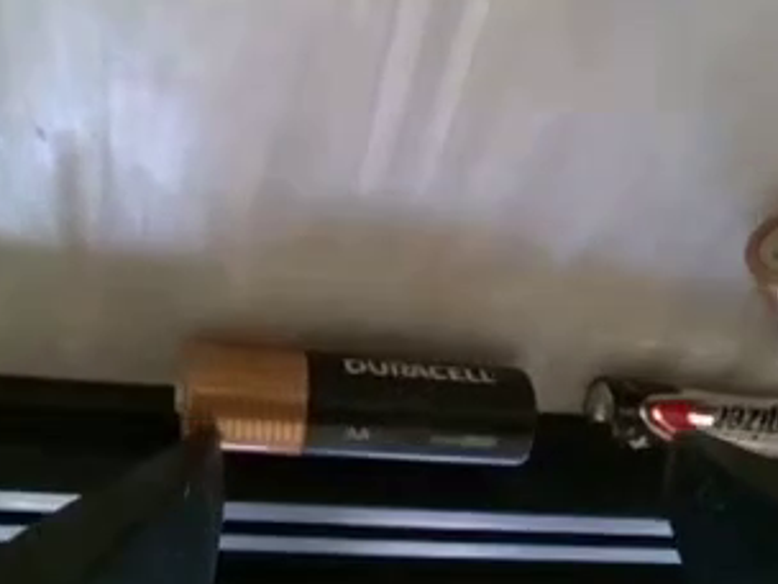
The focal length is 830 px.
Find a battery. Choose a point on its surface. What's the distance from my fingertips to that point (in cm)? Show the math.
Where the fingertips would meet: at (450, 470), depth ≈ 10.9 cm
Battery: at (293, 403), depth ≈ 10.8 cm
Forward = object depth - fingertip depth = 10.8 - 10.9 = -0.1 cm
Right of the fingertips ≈ -2.0 cm
Down from the fingertips ≈ -0.9 cm
Straight-line distance = sqrt(forward^2 + right^2 + down^2) = sqrt((-0.1)^2 + (-2.0)^2 + (-0.9)^2) = 2.2 cm
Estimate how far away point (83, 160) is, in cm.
8.4
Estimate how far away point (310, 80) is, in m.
0.08
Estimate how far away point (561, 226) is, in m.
0.10
